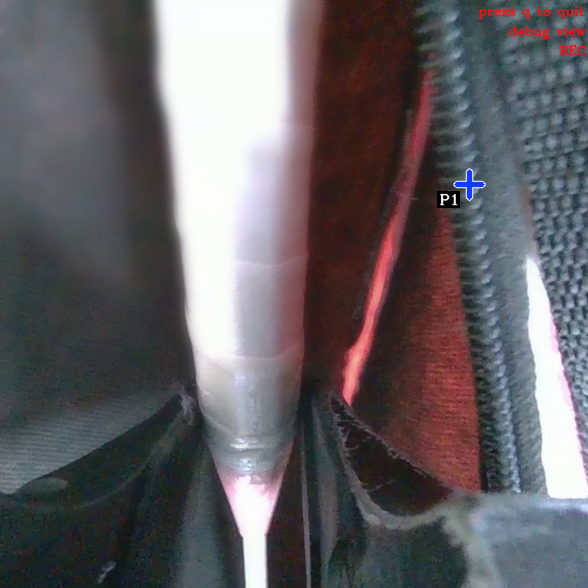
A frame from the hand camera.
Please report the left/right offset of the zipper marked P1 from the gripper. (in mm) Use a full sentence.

The off-center distance of the zipper marked P1 from the gripper centerline is 35 mm to the right.

